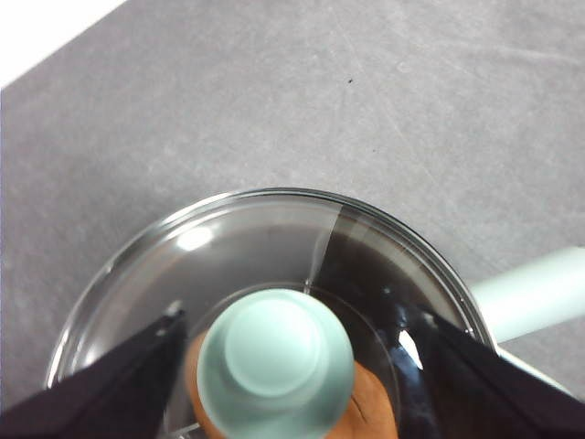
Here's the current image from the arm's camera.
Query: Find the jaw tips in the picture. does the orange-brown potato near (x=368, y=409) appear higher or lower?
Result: The orange-brown potato near (x=368, y=409) is lower in the picture.
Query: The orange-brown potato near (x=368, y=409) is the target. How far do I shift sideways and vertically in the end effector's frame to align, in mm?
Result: Move the gripper 24 millimeters right and 43 millimeters down.
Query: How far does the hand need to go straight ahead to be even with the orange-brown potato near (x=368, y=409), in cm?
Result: About 1.0 centimeters.
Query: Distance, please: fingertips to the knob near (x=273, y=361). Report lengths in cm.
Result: Around 1.9 centimeters, I'd say.
